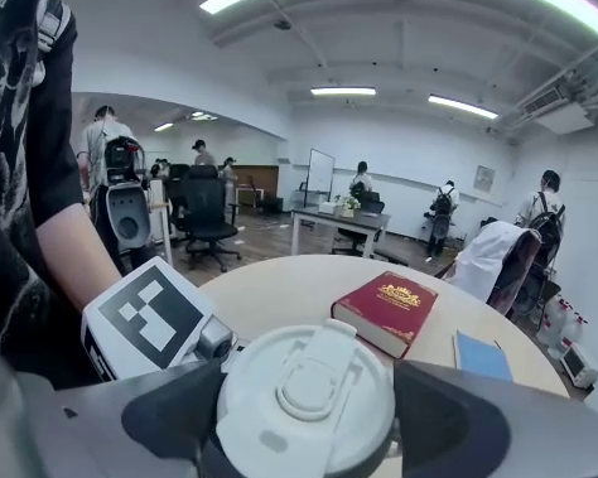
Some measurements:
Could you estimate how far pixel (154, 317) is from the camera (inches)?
3.7 in from the camera.

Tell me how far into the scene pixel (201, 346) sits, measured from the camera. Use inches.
It's 4.5 in away.

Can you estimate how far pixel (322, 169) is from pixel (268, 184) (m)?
About 2.008 m apart.

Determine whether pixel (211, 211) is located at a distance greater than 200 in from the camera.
no

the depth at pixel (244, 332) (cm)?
The depth is 33.6 cm.

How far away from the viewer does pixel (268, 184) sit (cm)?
About 587.9 cm.

